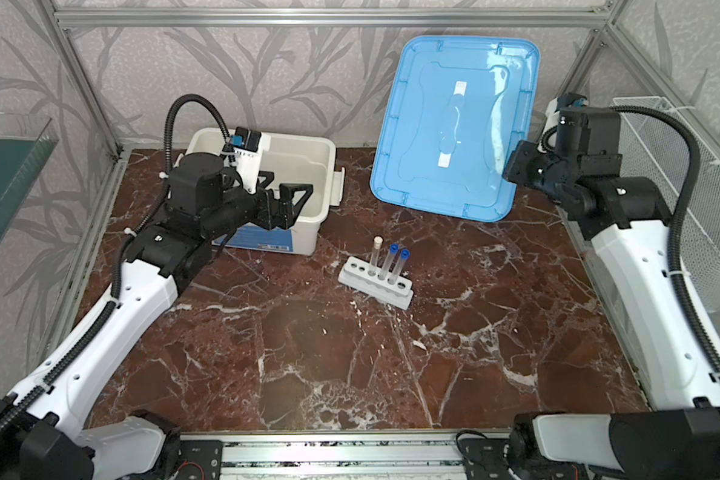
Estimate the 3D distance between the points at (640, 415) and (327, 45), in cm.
88.3
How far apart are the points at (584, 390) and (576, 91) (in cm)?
69.2
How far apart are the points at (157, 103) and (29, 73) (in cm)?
31.2
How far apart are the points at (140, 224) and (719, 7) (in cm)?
98.5
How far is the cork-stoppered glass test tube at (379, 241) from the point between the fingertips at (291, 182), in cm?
23.4
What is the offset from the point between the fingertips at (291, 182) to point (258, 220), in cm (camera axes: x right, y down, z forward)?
-4.8, 5.7, -7.4
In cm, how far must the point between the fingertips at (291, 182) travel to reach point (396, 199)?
21.0
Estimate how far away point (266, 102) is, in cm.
118.9
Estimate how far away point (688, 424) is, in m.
0.379
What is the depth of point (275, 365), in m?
0.871
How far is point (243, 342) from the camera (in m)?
0.897
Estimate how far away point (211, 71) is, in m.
1.103
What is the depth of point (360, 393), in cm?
83.9
